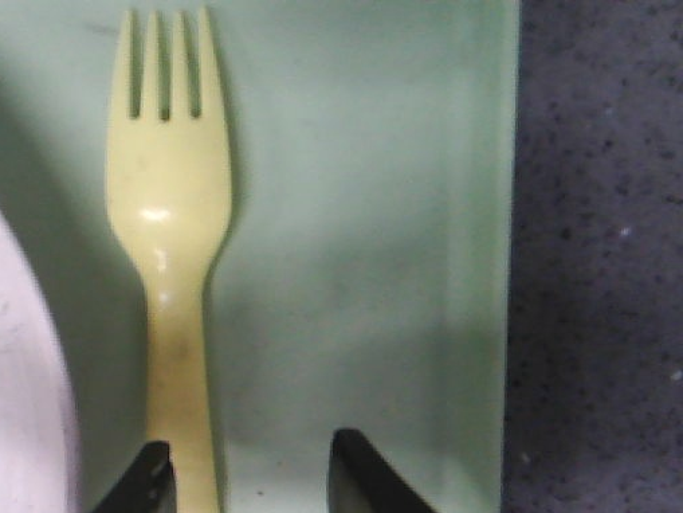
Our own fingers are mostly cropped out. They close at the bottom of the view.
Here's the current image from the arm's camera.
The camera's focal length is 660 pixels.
1. How should I move — left/right, up/down — so the gripper aims at the fork @ (168, 157), in metres? Use a full sentence.
Depth aside, aligning with the fork @ (168, 157) needs a move of 0.020 meters left and 0.052 meters up.
